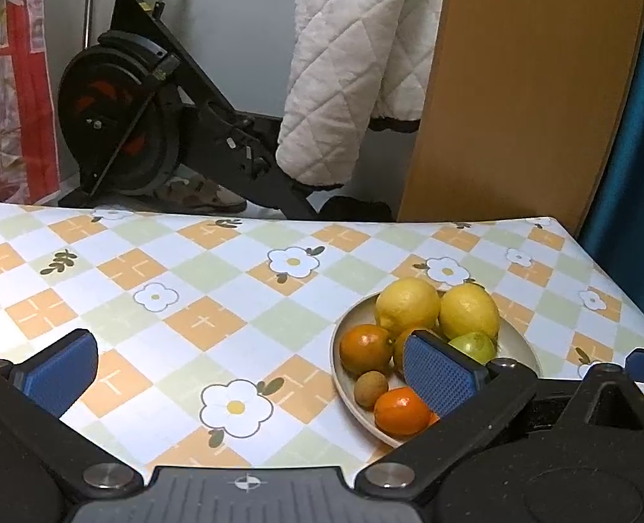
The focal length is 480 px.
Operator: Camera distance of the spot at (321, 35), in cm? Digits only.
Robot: 82.5
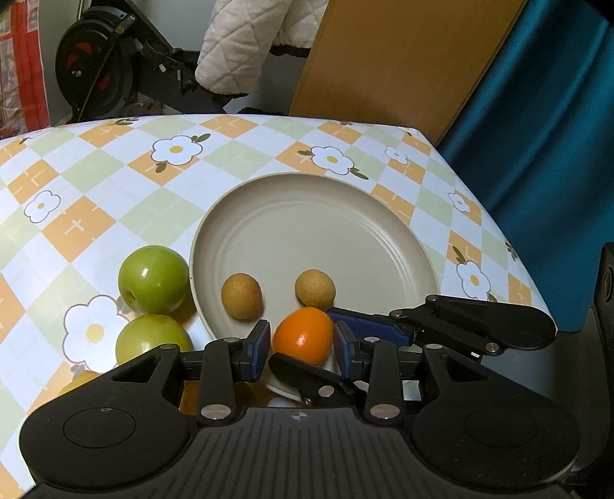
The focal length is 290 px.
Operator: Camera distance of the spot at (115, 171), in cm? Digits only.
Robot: 23.3
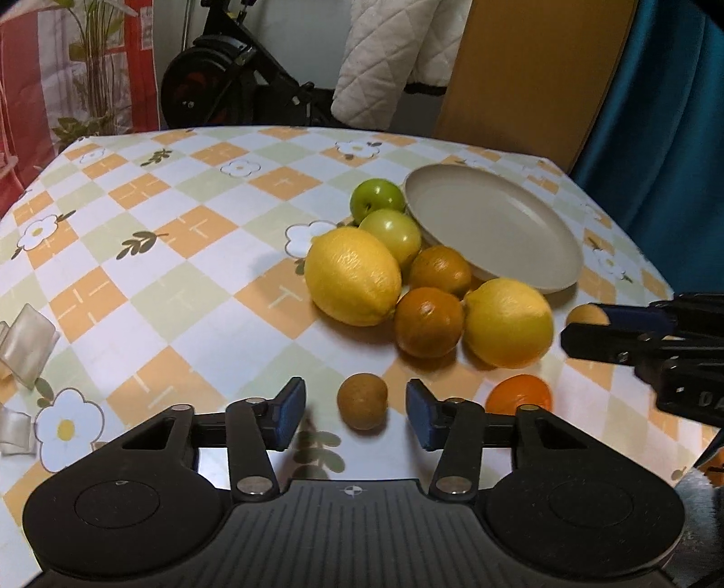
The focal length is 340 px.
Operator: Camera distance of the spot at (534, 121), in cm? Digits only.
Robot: 55.1
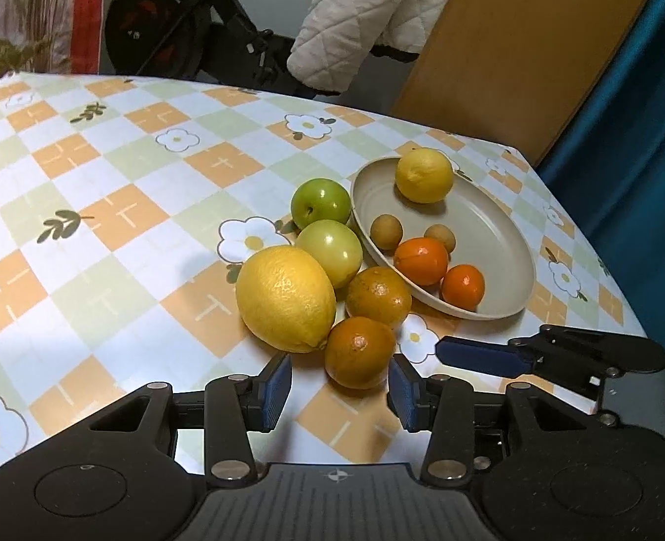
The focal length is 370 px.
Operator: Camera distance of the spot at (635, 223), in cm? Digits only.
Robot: 49.4
